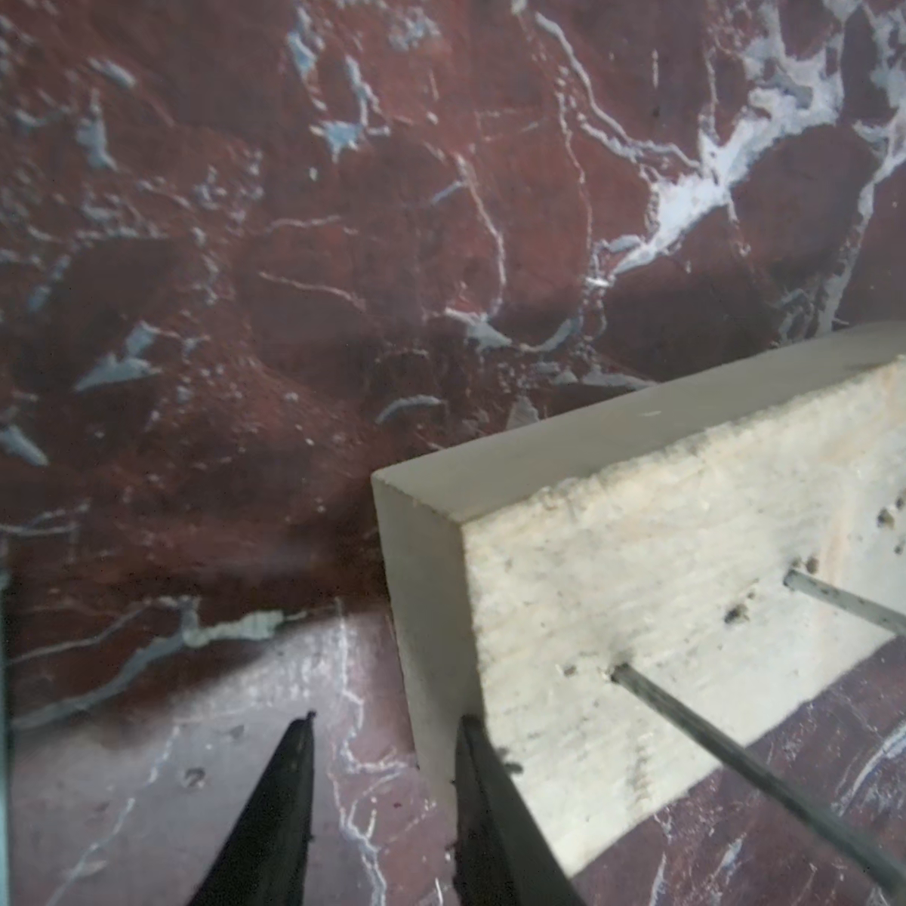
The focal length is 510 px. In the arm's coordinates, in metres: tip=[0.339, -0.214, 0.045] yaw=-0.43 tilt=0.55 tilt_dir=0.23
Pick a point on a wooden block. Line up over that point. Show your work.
Wooden block: pixel (679, 549)
Spot straight below the gripper: (332, 664)
Error right in the picture: about 0.061 m
Error up in the picture: about 0.030 m
Picture right, in the arm's axes = (cos(yaw), sin(yaw)) = (cos(-0.43), sin(-0.43)) = (0.909, -0.417)
Picture up, in the arm's axes = (-sin(yaw), cos(yaw)) = (0.417, 0.909)
Move = error right * picture right + error up * picture up = 0.061 * (0.909, -0.417) + 0.030 * (0.417, 0.909) = (0.068, 0.002) m
Target = tip + move = (0.339, -0.214) + (0.068, 0.002) = (0.407, -0.212) m
Length of the move = sqrt(0.068^2 + 0.002^2) = 0.068 m
Already lined up (within 0.02 m)? 0.068 >= 0.02, so no
